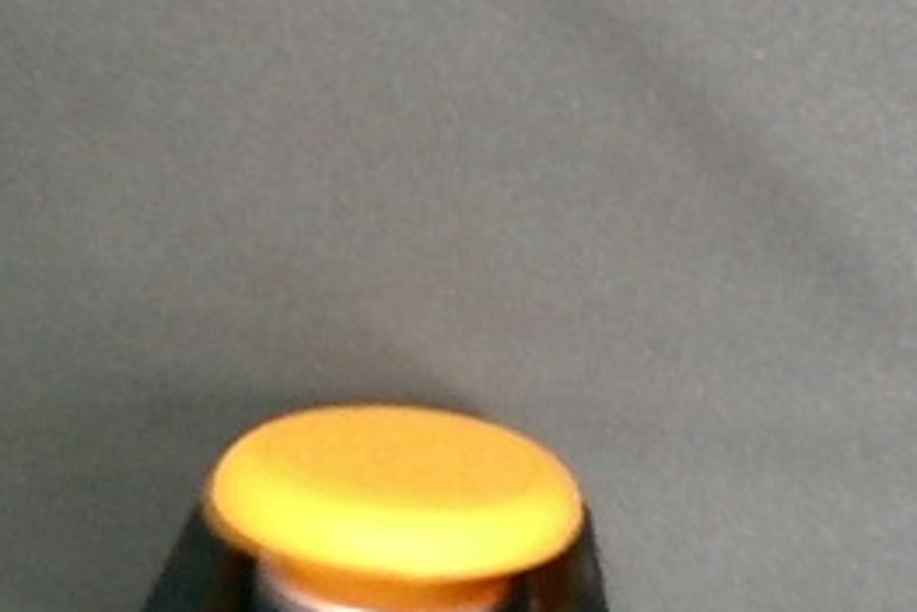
- The yellow button near (390, 498) — depth?
- 13.6 centimetres
- What is the length of the yellow button near (390, 498) at its widest or tallest, whichever is longer?
- 3.8 centimetres
